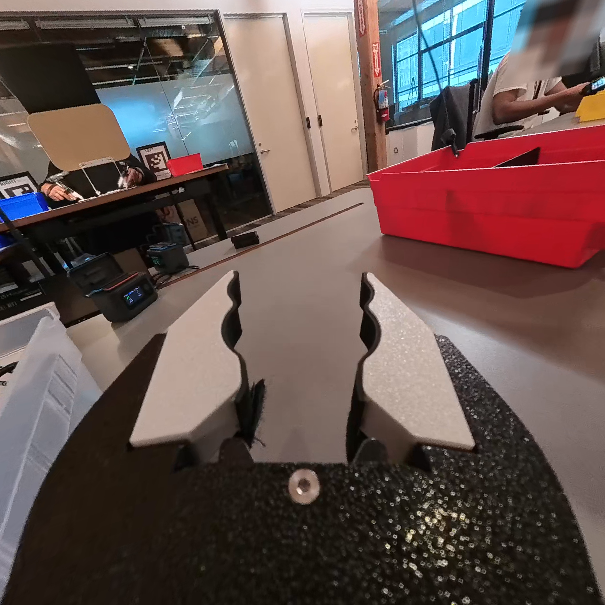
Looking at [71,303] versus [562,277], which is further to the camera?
[71,303]

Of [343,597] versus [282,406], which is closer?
[343,597]

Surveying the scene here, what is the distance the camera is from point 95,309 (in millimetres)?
524

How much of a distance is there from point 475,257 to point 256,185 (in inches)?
166.57

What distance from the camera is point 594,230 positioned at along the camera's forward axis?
0.242m

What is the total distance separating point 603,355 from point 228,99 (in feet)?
14.676

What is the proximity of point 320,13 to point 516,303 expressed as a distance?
5434 mm

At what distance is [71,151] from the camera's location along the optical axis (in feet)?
4.154

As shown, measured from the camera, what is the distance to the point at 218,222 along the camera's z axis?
6.862ft

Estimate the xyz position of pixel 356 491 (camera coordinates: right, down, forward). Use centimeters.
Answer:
(1.0, 3.4, 4.9)

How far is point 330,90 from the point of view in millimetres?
4233

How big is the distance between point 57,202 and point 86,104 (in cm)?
62.5

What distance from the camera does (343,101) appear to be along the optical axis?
443.4cm

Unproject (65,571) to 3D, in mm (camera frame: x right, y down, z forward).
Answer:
(-38, 43, 43)

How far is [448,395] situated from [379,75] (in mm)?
4077

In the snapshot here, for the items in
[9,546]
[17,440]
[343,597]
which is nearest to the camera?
[343,597]

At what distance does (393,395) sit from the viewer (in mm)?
72

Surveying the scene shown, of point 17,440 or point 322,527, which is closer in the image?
point 322,527

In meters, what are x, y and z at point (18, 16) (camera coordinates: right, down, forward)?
(-2.543, -2.557, 2.356)

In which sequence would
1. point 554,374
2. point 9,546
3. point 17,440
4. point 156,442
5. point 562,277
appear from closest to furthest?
point 156,442 → point 9,546 → point 17,440 → point 554,374 → point 562,277

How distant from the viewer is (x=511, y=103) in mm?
1541

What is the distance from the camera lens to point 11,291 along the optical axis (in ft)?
1.568

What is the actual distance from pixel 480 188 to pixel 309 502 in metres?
0.357
